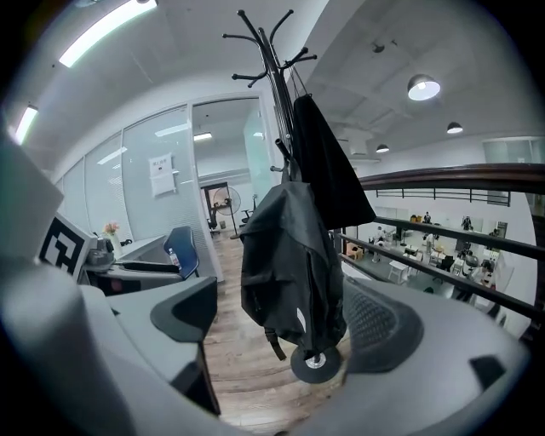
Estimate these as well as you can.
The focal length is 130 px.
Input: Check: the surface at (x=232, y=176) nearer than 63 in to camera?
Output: no
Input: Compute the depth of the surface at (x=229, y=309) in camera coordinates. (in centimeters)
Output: 101.6 cm
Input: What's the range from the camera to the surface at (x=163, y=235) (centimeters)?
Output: 123.5 cm
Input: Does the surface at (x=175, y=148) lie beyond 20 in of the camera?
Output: yes
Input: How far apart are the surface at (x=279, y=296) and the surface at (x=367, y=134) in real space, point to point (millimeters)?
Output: 5166 mm
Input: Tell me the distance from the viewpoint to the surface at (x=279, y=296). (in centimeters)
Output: 25.8 cm
